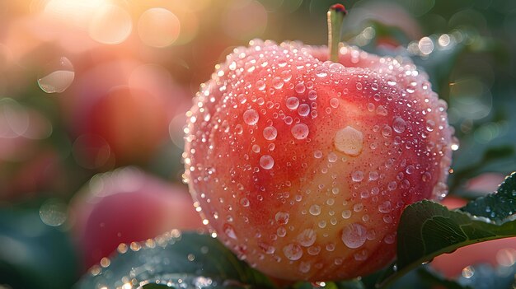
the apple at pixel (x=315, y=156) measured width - 77 millimeters.
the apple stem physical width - 4 millimeters.
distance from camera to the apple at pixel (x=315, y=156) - 268 millimeters.
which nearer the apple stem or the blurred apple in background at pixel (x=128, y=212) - The apple stem.
